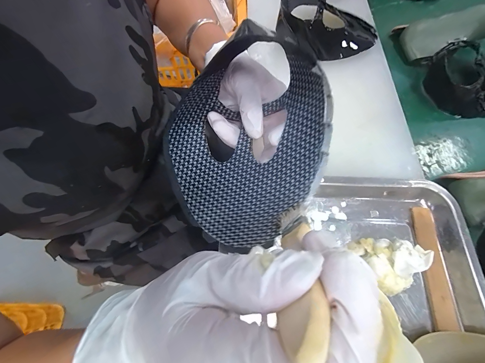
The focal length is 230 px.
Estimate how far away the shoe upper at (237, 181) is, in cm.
20.8
